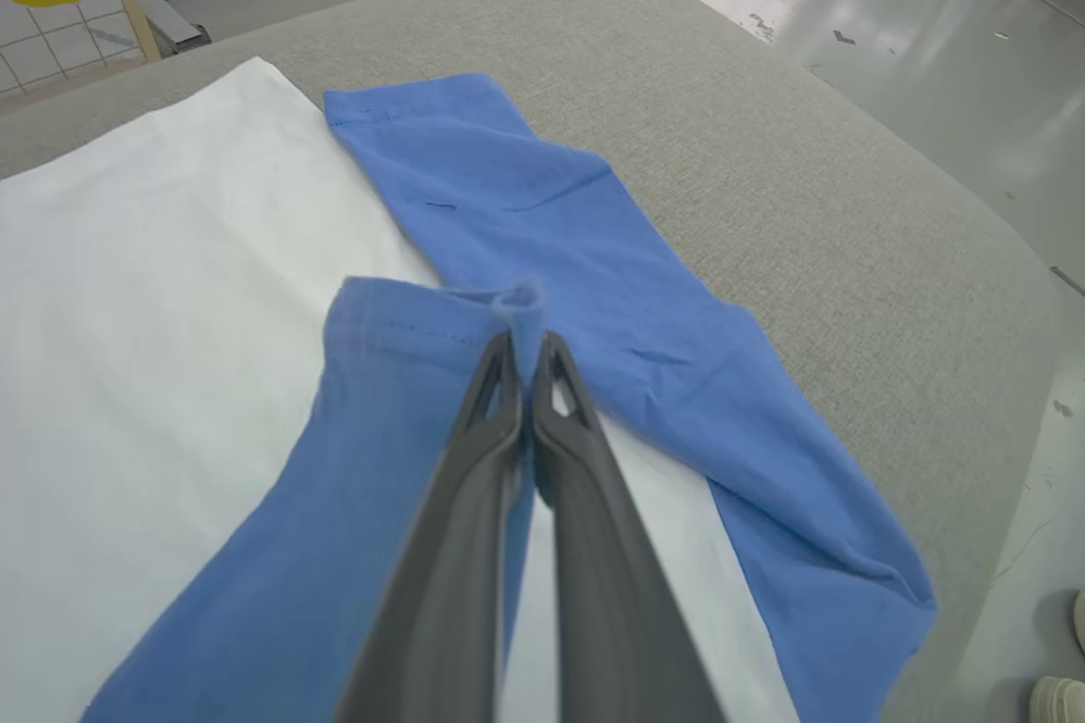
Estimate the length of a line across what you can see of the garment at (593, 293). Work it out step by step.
Physical size ≈ 31.9 cm
Endpoints: (420, 82), (899, 667)
Size in the image = √((899 − 420)² + (667 − 82)²) = 756 px
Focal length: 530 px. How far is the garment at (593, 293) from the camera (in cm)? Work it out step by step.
Depth = focal length × physical size ÷ size in the image = 530 × 31.9 ÷ 756 = 22.4 cm
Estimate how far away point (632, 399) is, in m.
0.199
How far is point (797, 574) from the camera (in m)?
0.188
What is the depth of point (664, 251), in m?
0.256
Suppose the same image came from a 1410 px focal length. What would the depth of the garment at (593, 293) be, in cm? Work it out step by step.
Depth = focal length × physical size ÷ size in the image = 1410 × 31.9 ÷ 756 = 59.5 cm
